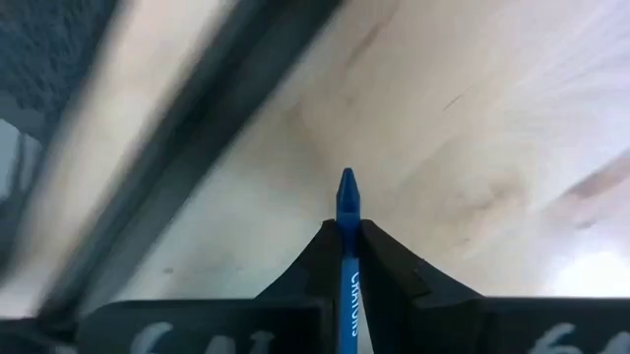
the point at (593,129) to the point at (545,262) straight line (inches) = 1.9
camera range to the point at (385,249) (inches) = 3.2
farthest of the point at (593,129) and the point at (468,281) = point at (468,281)
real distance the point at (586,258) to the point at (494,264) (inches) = 1.2
